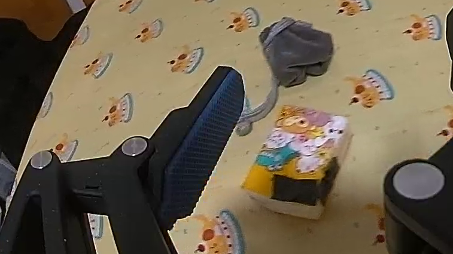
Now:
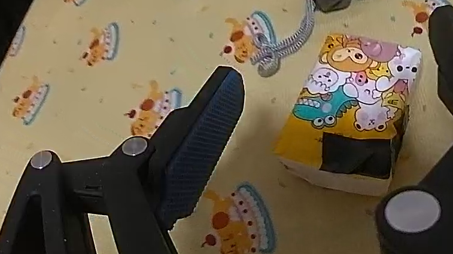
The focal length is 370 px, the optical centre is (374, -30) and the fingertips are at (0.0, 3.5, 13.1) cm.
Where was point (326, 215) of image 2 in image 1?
[279, 231]
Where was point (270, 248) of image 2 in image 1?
[241, 253]
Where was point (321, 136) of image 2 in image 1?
[272, 177]
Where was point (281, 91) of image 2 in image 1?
[251, 146]
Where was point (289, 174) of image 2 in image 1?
[254, 203]
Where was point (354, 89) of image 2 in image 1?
[297, 145]
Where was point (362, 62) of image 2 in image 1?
[305, 126]
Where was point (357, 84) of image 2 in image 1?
[300, 141]
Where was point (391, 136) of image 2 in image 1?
[319, 178]
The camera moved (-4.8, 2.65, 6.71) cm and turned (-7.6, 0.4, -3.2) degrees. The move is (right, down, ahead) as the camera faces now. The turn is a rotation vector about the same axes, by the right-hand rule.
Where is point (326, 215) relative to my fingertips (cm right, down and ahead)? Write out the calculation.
Same point in image 1: (279, 231)
Lens distortion: too large to triangulate
Depth by eye: about 13.6 cm
Right of the camera: about -2.1 cm
Down from the camera: about 10.8 cm
Offset = (right, down, depth) - fingertips = (-2.1, 10.8, 13.6) - (0.0, 3.5, 13.1) = (-2.1, 7.3, 0.5) cm
Between the fingers? no
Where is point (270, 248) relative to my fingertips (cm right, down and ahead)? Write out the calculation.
Same point in image 1: (241, 253)
Lens distortion: too large to triangulate
Depth by eye: about 12.2 cm
Right of the camera: about -4.6 cm
Down from the camera: about 12.1 cm
Offset = (right, down, depth) - fingertips = (-4.6, 12.1, 12.2) - (0.0, 3.5, 13.1) = (-4.6, 8.6, -0.9) cm
Between the fingers? no
